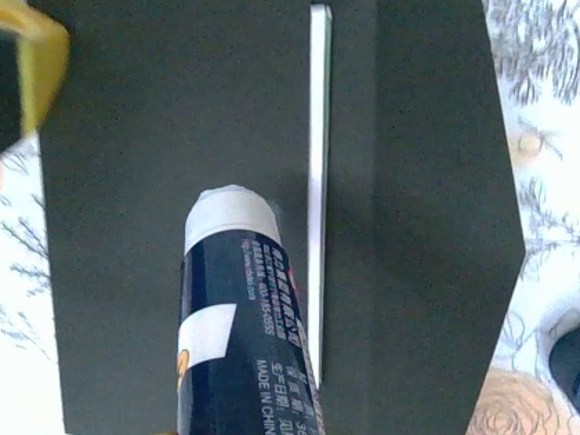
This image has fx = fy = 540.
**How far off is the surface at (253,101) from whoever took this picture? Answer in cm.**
Approximately 18.3 cm

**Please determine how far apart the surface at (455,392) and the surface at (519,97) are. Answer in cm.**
Approximately 9.8 cm

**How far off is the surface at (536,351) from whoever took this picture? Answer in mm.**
Approximately 178 mm

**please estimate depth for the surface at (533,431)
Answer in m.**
Approximately 0.181 m

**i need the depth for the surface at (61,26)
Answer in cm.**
Approximately 18.7 cm

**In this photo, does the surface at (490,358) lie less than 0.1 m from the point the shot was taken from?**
No

